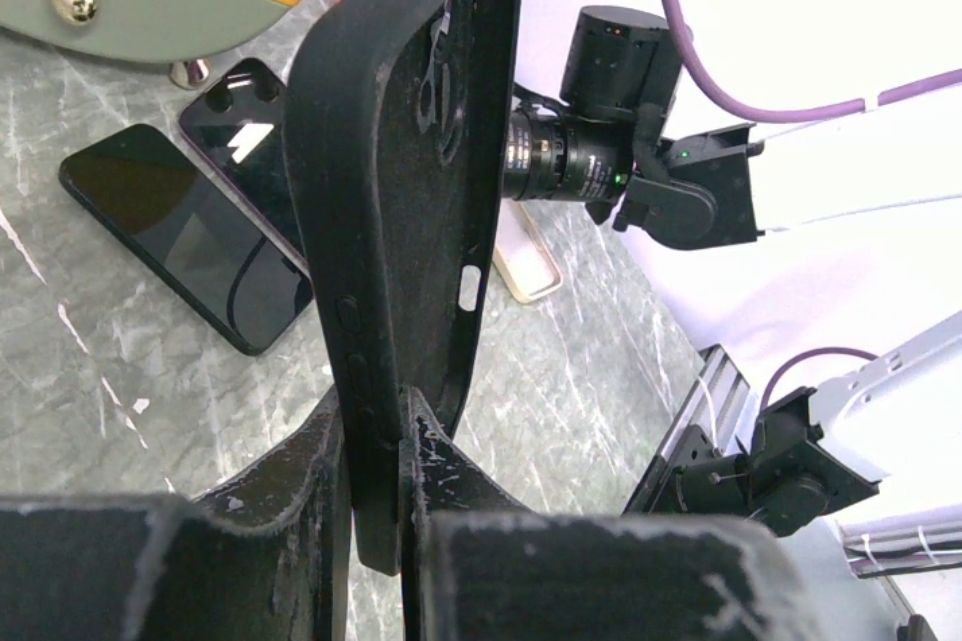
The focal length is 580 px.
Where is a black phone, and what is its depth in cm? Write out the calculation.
Pixel: (131, 178)
Endpoints: (95, 144), (288, 325)
Size in pixels = √((288 - 95)² + (325 - 144)²) = 265 px
True size ≈ 14.7 cm
Distance = focal length × true size / size in pixels = 580 × 14.7 / 265 = 32.2 cm
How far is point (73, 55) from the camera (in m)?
0.348
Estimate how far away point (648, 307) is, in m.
0.674
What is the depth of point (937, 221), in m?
0.565
